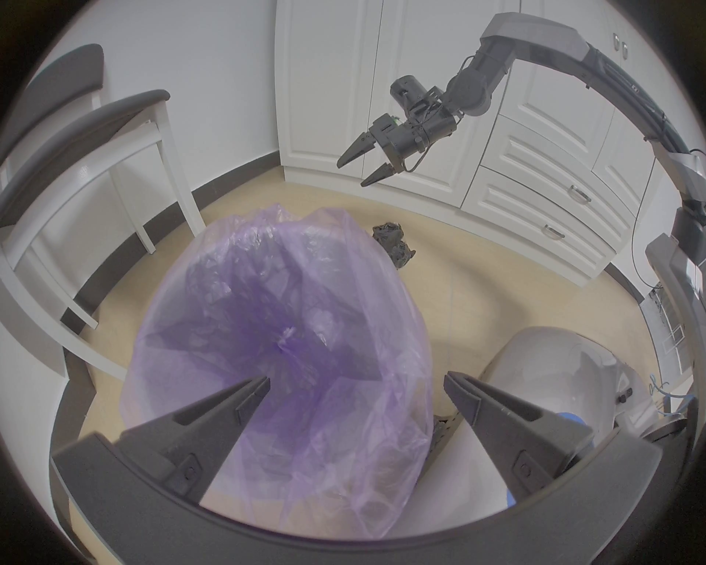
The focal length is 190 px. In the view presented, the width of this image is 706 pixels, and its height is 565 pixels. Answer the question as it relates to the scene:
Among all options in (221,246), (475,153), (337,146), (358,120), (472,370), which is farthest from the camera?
(337,146)

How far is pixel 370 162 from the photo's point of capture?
636mm

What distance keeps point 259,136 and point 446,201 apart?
962mm

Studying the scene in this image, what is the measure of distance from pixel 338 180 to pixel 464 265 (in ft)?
1.957

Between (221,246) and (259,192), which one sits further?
(259,192)

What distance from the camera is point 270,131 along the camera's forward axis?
0.820 m

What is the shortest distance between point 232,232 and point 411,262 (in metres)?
0.474

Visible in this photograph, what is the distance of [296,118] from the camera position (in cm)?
58.5

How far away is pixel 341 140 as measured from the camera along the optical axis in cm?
60.8

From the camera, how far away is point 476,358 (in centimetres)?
36.2

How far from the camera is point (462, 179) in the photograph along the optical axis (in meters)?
0.552

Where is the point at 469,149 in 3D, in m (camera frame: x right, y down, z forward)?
(0.377, -0.432, 0.471)

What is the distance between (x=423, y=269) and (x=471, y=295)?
0.155 meters

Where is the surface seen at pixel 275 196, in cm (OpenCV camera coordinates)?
(-33.2, -37.5, 74.0)

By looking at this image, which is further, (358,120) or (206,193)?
(206,193)

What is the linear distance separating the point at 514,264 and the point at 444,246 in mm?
312

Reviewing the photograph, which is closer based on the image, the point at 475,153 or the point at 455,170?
the point at 475,153

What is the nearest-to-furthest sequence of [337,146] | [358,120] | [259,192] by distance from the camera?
[358,120] → [337,146] → [259,192]

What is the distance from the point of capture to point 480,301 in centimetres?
46.7

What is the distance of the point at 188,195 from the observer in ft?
0.943

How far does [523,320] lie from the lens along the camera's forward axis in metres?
0.434

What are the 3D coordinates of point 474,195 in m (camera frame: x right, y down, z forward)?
(0.436, -0.316, 0.570)

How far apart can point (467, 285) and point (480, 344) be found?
0.182 m
